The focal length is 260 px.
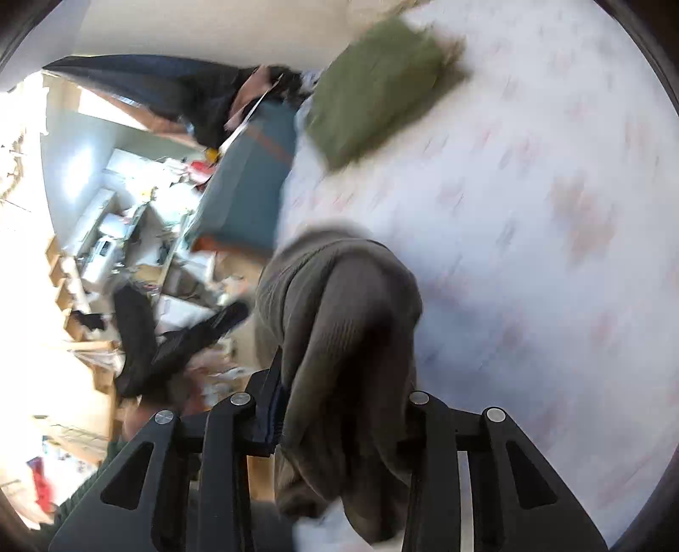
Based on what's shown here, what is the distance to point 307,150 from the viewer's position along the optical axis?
2.104ft

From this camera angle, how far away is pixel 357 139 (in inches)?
13.65

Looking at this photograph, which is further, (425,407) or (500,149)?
(500,149)

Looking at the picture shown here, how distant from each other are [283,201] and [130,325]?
465mm

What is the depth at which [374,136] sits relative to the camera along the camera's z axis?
360 mm

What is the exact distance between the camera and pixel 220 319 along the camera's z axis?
216 millimetres

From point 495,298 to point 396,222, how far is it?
0.531ft

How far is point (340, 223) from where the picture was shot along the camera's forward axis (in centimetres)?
41.2

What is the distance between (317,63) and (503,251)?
4.612 feet

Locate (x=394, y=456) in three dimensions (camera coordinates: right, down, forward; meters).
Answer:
(0.020, 0.054, 0.066)

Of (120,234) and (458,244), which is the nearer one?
(458,244)

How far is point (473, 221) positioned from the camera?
0.216m

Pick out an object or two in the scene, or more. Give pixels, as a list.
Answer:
- pants (352, 340)

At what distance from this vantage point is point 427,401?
0.075 metres

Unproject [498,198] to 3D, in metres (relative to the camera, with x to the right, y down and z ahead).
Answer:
(0.157, -0.077, 0.196)

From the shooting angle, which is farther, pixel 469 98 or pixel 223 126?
pixel 223 126

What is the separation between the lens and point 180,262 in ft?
8.019

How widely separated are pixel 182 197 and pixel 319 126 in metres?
2.868
